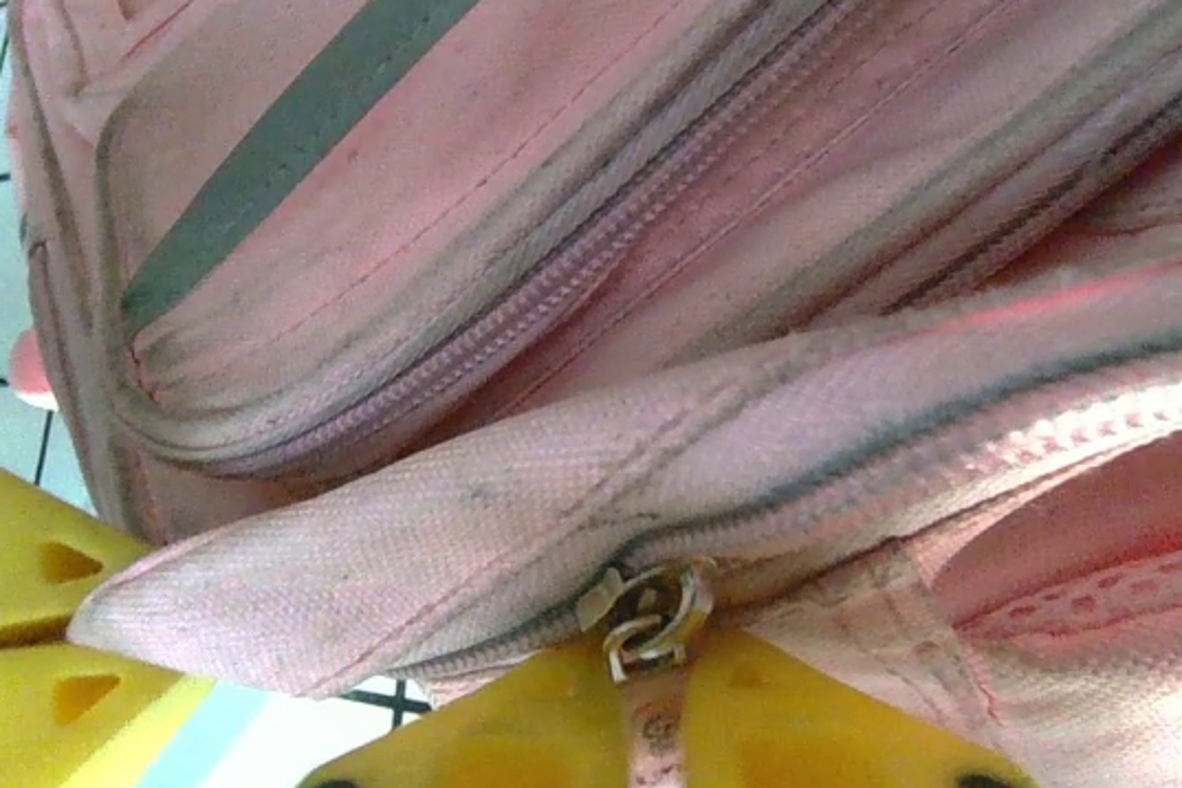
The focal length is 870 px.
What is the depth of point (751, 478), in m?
0.07
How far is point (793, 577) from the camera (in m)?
0.09
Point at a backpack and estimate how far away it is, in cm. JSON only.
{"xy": [802, 232], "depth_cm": 9.6}
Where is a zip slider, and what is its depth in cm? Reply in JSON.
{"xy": [650, 613], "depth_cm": 8.5}
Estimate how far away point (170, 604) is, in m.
0.09
